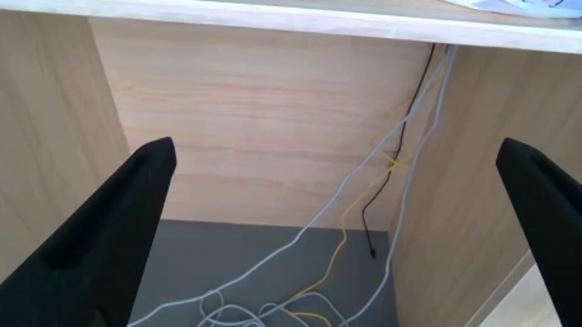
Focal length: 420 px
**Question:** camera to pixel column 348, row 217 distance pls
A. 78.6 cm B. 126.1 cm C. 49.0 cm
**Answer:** B

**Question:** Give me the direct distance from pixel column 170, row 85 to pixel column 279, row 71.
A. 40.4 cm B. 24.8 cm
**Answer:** B

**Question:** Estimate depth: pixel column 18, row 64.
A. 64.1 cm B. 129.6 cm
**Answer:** A

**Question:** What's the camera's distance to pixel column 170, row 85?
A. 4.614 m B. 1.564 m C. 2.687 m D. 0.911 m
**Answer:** D

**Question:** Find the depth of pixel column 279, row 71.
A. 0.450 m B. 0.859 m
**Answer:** B

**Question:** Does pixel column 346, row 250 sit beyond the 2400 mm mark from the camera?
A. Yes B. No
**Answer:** B

